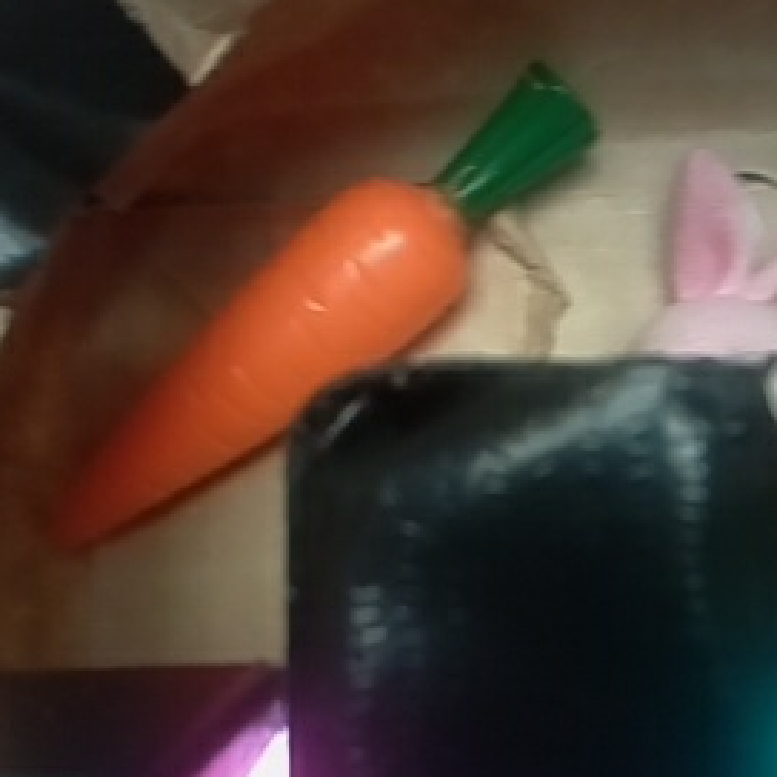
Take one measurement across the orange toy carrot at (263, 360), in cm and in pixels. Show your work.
Actual span ~ 13.1 cm
Opposite edges: (52, 534), (578, 104)
Span in the image = sqrt((578 - 52)**2 + (534 - 104)**2) = 679 px
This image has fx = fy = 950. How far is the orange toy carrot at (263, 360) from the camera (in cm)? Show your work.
Depth = focal length * actual span / span in the image = 950 * 13.1 / 679 = 18.3 cm
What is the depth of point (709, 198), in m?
0.167
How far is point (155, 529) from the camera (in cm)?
18.8
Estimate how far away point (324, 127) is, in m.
0.188
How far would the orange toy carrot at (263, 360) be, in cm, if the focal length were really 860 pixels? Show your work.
Depth = focal length * actual span / span in the image = 860 * 13.1 / 679 = 16.6 cm
